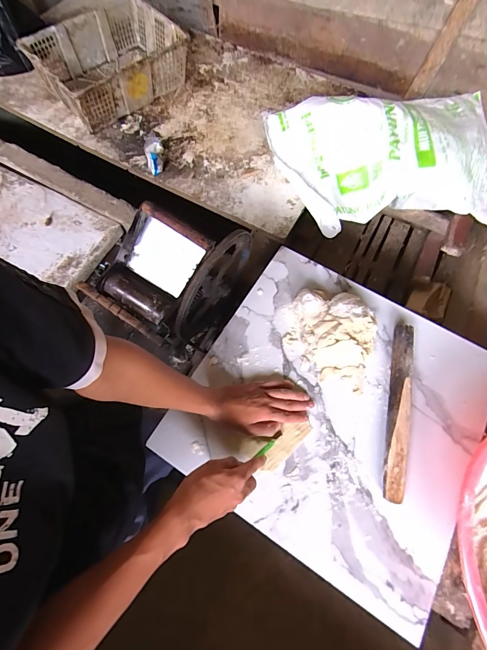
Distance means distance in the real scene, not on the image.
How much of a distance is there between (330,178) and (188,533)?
3.177 feet

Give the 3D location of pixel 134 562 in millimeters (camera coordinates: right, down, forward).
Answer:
(-122, 262, 379)

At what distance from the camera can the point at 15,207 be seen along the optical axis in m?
0.978

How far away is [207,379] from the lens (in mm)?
622

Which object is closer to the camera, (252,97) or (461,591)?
(461,591)

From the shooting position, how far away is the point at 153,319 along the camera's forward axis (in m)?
0.655

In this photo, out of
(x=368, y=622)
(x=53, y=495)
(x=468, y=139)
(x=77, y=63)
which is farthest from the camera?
(x=368, y=622)

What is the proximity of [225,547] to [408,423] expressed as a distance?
1097mm

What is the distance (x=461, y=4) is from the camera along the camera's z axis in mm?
990

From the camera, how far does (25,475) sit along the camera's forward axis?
32.1cm

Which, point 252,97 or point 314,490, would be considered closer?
point 314,490

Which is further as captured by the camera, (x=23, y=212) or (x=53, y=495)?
(x=23, y=212)

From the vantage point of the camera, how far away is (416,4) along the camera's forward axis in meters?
1.036

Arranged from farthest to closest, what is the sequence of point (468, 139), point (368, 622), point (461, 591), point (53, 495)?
point (368, 622)
point (468, 139)
point (461, 591)
point (53, 495)

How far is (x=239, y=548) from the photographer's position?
1.348m

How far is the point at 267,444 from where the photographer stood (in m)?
0.565

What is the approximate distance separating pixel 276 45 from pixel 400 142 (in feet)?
2.337

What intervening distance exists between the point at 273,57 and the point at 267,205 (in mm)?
711

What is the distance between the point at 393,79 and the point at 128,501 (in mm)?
1568

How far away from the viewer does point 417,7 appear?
1.038 m

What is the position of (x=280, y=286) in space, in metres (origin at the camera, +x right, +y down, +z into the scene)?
(0.075, -0.083, 0.692)

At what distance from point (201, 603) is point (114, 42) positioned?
2.053 m

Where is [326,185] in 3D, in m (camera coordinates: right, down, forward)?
(0.251, -0.428, 0.994)
